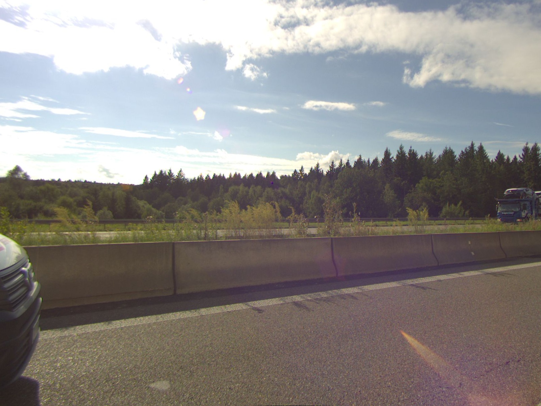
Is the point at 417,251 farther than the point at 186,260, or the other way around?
the point at 417,251

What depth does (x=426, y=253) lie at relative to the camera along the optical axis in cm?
891

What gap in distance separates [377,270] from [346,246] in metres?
1.02

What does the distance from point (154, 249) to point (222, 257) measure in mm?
1231

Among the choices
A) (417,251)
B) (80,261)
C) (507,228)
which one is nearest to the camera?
(80,261)

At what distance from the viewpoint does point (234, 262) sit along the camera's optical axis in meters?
6.53

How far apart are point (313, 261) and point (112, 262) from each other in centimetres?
393

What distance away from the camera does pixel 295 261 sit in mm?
7087

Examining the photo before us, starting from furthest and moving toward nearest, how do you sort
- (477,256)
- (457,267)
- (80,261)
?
(477,256) > (457,267) > (80,261)

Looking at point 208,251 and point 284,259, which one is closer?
point 208,251

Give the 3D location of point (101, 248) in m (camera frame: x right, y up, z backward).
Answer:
(-2.70, -0.71, -5.56)

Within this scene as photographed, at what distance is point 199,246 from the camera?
6267 mm

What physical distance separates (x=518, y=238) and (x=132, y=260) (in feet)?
41.3

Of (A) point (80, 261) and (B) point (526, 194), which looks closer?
(A) point (80, 261)

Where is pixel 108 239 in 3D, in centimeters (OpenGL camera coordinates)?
(-306, -67, -653)

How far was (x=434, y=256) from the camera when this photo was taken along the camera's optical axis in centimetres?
895

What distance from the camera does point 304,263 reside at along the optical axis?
7.15 meters

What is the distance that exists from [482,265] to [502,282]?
201 cm

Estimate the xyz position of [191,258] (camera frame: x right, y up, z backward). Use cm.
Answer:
(-143, -98, -617)

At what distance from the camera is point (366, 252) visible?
8.04m

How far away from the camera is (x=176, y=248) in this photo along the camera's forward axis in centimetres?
605

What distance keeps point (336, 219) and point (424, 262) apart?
2.67m

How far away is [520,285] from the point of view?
6228 mm
